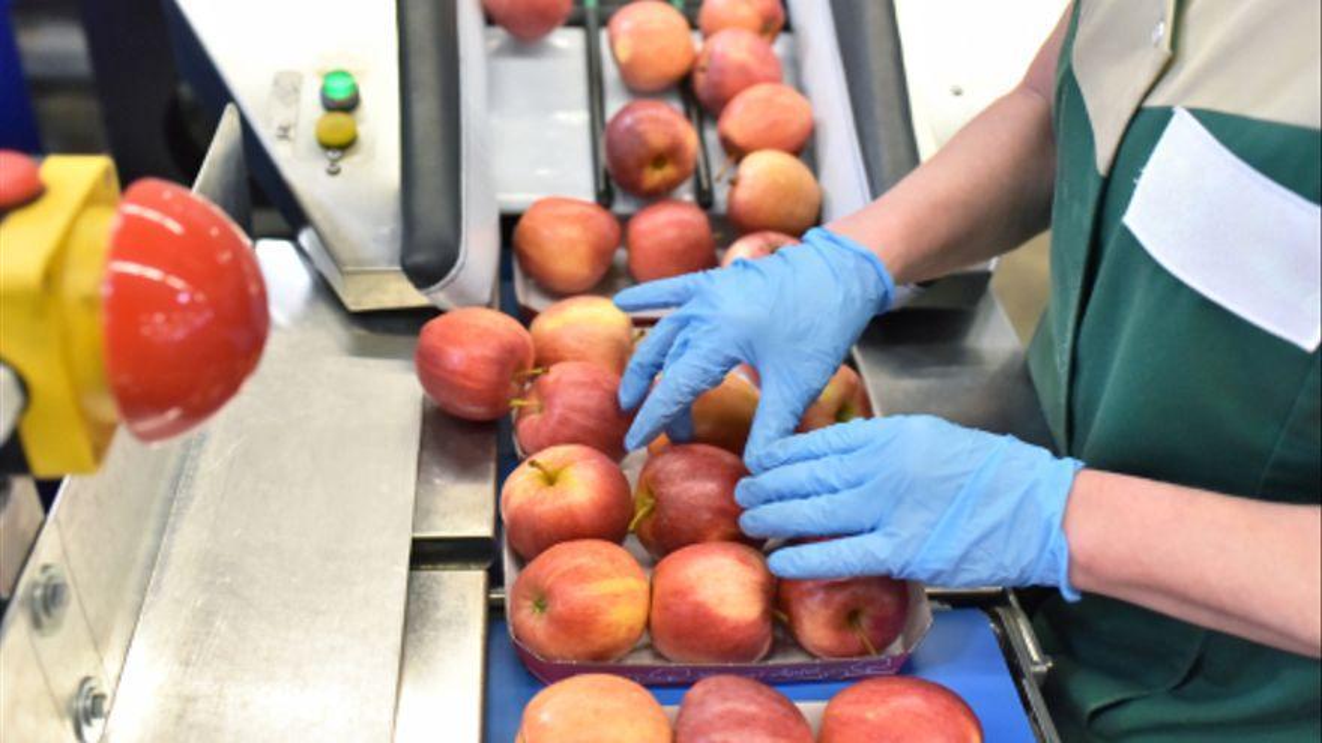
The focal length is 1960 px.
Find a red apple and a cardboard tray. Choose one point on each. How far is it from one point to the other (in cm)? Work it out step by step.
Red apple: pixel (580, 602), depth: about 101.3 cm
Cardboard tray: pixel (763, 668), depth: about 103.2 cm
Difference in the image plane: about 10.3 cm
Depth difference = 103.2 - 101.3 = 1.9 cm
Total distance = sqrt(difference in the image plane^2 + depth difference^2) = sqrt(10.3^2 + 1.9^2) = 10.5 cm
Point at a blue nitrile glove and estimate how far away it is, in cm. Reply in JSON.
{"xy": [912, 503], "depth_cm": 101.8}
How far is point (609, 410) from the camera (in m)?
1.133
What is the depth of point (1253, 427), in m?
0.959
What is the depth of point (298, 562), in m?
1.053
